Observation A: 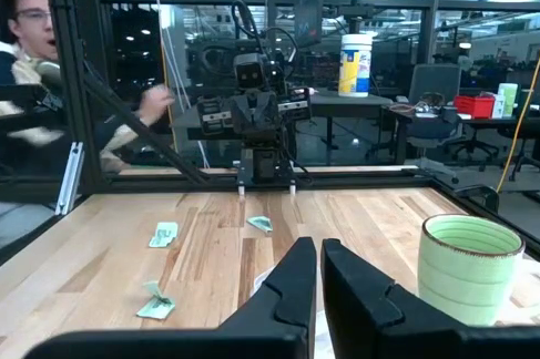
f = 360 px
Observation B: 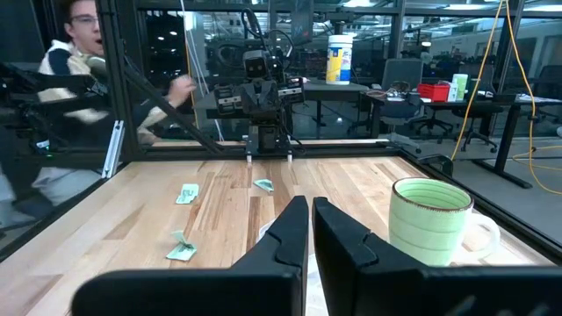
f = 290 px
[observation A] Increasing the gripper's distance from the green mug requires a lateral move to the left.
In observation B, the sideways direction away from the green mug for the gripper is left.
